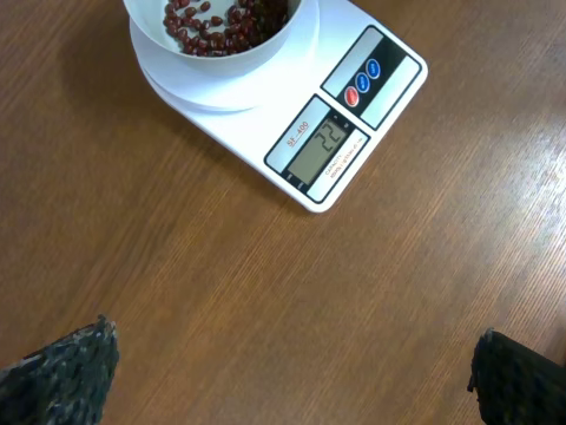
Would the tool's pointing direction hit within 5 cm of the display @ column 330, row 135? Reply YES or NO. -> YES
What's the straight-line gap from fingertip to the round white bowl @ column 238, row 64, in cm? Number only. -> 20.8
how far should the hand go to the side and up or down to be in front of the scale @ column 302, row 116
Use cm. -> 0.1 to the right, then 0.9 up
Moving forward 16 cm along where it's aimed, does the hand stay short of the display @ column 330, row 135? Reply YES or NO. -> YES
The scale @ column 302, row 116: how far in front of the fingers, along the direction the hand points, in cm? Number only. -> 22.7
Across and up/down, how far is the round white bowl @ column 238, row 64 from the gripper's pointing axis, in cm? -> 4.1 to the left, then 4.9 up
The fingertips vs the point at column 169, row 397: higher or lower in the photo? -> higher
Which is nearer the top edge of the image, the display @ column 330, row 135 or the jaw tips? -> the display @ column 330, row 135
